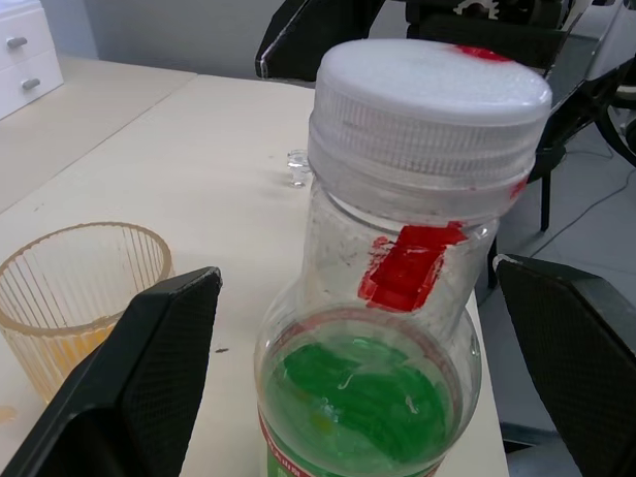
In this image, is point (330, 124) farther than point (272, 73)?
No

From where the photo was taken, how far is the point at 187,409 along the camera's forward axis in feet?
0.248

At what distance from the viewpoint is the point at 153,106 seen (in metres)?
0.531

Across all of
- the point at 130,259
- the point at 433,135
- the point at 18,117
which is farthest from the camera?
the point at 18,117

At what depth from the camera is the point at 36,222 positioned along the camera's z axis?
1.085 ft

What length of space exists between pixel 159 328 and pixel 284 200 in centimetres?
32.0

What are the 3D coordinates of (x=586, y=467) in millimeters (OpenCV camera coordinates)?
(46, 39, 68)

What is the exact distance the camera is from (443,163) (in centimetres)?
5.7

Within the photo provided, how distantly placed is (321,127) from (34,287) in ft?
0.572

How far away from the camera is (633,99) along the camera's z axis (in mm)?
233

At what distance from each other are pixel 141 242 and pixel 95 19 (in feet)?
2.554

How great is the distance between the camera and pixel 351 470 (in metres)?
0.100

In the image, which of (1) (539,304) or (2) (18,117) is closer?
(1) (539,304)

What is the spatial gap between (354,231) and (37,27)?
0.634 metres

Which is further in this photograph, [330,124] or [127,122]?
[127,122]

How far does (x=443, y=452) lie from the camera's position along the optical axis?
103 mm

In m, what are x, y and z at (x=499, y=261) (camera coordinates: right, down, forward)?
(0.043, 0.006, 0.096)

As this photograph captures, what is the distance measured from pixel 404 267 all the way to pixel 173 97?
57.4 centimetres

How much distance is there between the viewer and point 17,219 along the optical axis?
1.091ft

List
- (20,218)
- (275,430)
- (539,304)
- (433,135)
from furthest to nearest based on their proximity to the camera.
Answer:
(20,218) → (275,430) → (539,304) → (433,135)

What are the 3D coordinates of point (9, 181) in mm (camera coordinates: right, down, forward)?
(-288, -53, 375)

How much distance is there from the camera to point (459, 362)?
101mm

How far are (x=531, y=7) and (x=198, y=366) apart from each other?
139 mm
